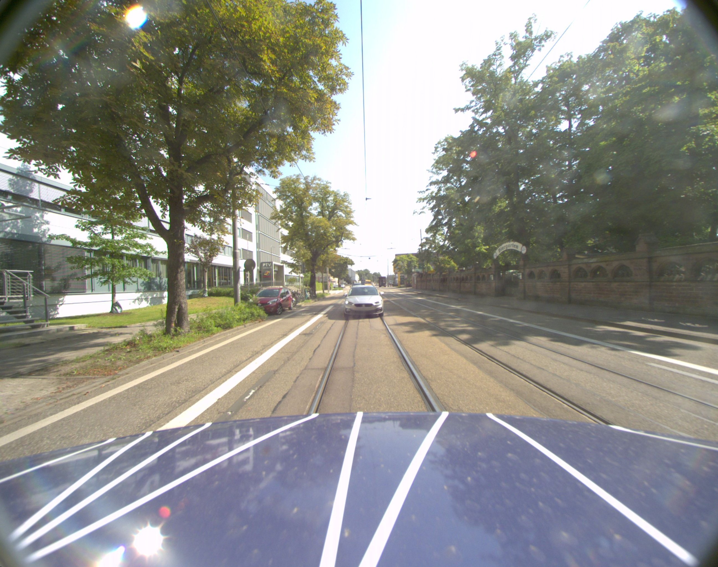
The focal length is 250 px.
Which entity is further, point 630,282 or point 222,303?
point 222,303

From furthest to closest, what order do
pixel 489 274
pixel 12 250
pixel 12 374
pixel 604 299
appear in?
pixel 489 274 > pixel 12 250 > pixel 604 299 > pixel 12 374

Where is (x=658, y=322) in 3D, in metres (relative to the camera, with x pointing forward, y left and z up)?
(7.88, -9.32, -1.15)

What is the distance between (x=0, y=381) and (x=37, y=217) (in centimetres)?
1268

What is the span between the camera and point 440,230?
118 feet

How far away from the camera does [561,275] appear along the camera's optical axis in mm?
13375

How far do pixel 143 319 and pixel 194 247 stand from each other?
6.92 m

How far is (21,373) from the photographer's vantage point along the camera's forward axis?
208 inches

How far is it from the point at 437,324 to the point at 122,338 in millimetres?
10994

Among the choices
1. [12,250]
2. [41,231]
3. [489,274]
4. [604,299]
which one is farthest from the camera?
[489,274]

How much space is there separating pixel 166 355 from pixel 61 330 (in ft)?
22.6

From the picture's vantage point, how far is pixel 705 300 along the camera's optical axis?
7594 mm

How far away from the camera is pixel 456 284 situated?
27971mm

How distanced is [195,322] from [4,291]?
11007 mm

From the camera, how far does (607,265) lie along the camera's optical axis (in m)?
10.7

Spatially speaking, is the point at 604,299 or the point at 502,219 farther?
the point at 502,219

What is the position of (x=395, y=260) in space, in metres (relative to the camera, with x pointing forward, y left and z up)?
(69.53, -9.58, 7.12)

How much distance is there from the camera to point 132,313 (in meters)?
15.3

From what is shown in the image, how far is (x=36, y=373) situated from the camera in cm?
526

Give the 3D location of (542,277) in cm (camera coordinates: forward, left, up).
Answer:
(1489, -1077, 50)

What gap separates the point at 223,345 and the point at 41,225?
13.8m

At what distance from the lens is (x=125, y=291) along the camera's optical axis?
16990 millimetres
